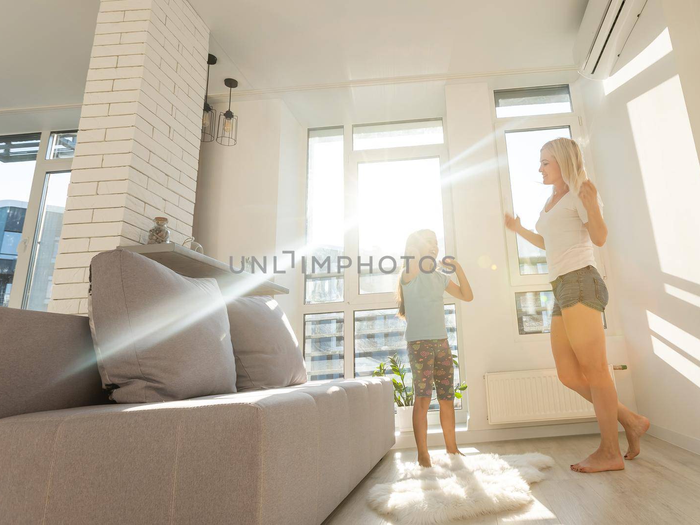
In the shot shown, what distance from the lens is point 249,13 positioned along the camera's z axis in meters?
2.84

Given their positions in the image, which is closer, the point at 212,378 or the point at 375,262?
the point at 212,378

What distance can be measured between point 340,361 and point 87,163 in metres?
2.29

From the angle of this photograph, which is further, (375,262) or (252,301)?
(375,262)

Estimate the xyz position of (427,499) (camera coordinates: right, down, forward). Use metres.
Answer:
(0.26, 0.80, 1.49)

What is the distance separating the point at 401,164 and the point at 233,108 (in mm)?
1547

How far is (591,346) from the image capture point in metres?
1.99

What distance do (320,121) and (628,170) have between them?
254 centimetres

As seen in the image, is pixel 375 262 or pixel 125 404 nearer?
pixel 125 404

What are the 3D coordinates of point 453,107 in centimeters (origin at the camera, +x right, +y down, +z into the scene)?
(84, -126, 357)

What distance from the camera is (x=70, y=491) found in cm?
77

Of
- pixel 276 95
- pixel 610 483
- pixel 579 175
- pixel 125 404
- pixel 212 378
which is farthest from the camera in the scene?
pixel 276 95

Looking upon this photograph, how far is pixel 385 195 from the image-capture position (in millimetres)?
3898

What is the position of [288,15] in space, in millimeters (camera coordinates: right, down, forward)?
(-410, -1625, 2875)

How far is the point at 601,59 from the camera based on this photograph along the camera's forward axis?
2.90m

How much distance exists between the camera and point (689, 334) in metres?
2.26

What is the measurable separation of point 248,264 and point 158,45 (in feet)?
5.22

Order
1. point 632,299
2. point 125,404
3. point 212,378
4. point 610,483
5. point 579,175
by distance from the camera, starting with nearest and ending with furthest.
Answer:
point 125,404, point 212,378, point 610,483, point 579,175, point 632,299

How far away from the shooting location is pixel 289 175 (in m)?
3.81

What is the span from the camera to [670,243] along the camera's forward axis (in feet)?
7.88

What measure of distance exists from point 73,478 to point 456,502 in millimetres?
1149

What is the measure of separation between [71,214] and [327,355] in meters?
2.14

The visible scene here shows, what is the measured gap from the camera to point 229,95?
3698 millimetres
